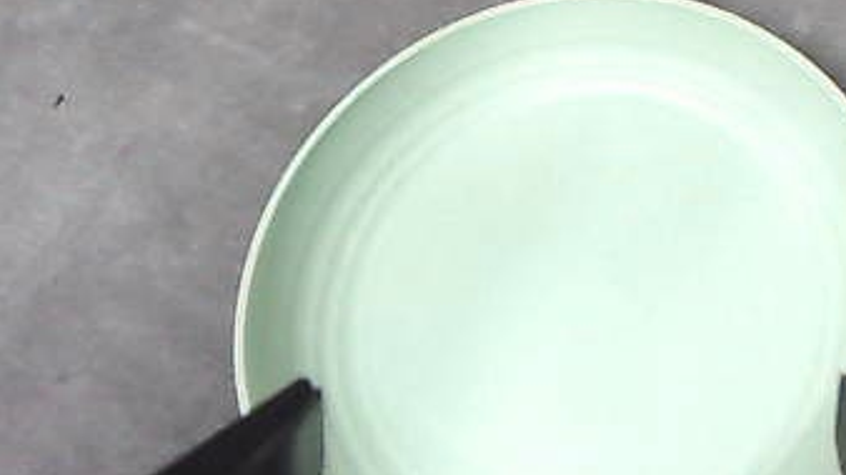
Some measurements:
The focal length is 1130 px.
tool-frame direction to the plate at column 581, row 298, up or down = down
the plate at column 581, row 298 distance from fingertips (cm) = 22.7
